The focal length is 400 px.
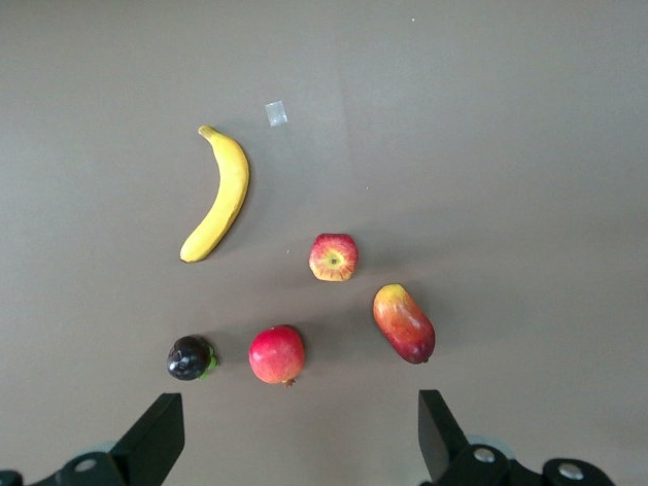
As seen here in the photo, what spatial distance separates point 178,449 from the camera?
0.158 meters

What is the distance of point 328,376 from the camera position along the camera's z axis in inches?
23.98

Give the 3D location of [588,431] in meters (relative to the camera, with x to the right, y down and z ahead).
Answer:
(0.411, 0.294, 0.604)

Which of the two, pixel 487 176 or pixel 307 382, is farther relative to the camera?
pixel 307 382

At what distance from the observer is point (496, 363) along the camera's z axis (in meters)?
0.593

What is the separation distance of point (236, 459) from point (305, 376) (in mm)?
189

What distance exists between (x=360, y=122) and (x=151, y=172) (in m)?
0.301

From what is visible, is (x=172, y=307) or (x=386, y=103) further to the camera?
(x=172, y=307)

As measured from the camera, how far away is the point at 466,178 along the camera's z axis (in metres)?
0.549

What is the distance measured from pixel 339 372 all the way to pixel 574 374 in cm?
35.5

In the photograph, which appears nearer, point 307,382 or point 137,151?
point 137,151

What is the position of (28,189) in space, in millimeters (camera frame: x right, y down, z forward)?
(-429, -77, 580)

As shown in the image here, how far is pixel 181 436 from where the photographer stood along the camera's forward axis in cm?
17.1

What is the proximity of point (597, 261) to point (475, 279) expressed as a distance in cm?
17.3

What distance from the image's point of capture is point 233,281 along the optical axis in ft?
1.935

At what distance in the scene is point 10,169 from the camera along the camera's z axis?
1.891 ft

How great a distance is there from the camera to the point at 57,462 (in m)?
0.656

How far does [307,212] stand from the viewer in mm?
568

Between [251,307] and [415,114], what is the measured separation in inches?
14.15

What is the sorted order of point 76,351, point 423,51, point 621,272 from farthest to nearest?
1. point 76,351
2. point 621,272
3. point 423,51

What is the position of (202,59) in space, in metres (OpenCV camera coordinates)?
(-0.163, -0.247, 0.539)

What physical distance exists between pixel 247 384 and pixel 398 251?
310 mm

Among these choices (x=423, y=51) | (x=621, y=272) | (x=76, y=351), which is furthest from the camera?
(x=76, y=351)
